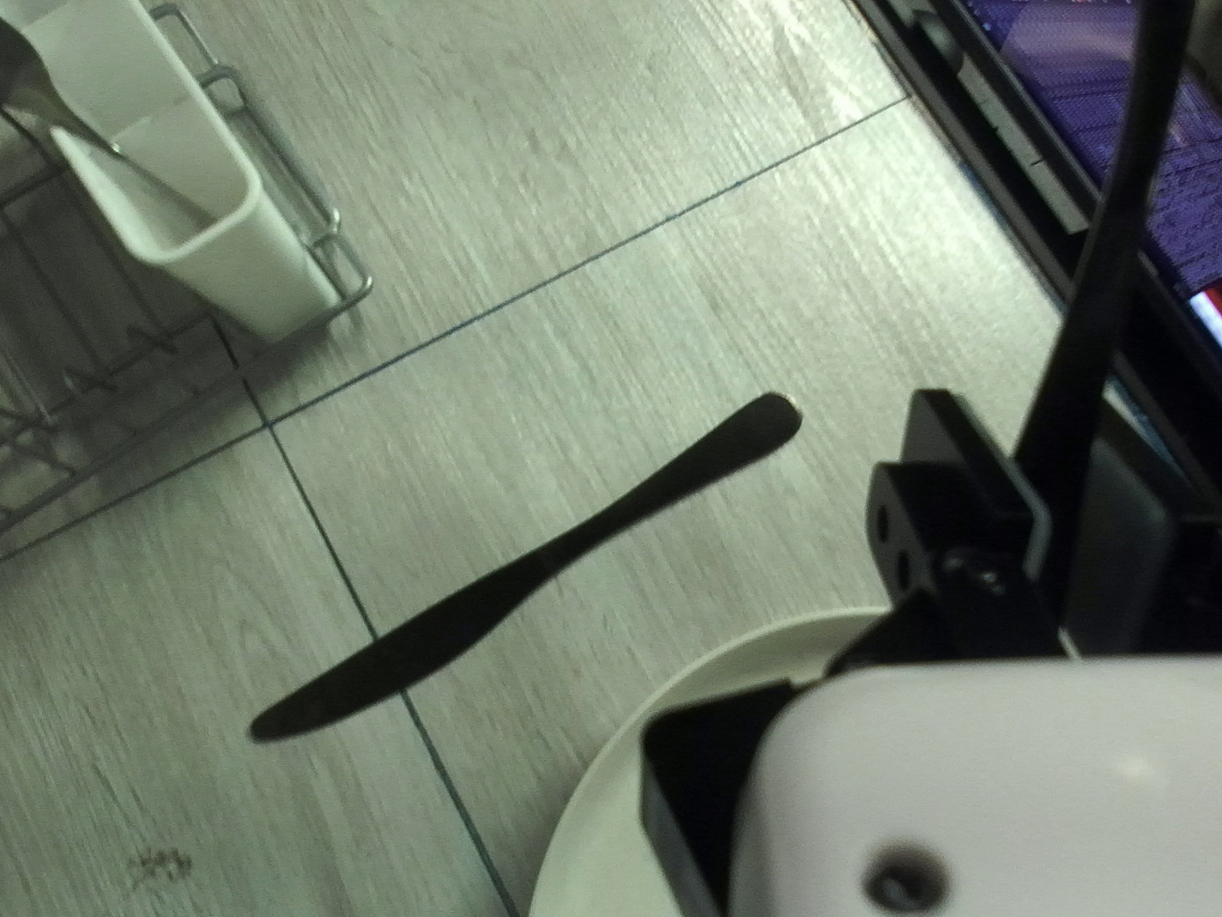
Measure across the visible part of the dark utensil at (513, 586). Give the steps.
True size: about 23.7 cm
Opposite edges: (271, 740), (796, 408)
Size in the image = sqrt((796 - 271)^2 + (740 - 408)^2) = 621 px
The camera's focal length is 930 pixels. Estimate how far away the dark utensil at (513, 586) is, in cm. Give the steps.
Depth = focal length * true size / size in the image = 930 * 23.7 / 621 = 35.5 cm
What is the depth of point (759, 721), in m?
0.09
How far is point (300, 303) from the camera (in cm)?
34.0
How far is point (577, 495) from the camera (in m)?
0.36
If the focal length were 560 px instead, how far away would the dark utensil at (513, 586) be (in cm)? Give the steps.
Depth = focal length * true size / size in the image = 560 * 23.7 / 621 = 21.4 cm
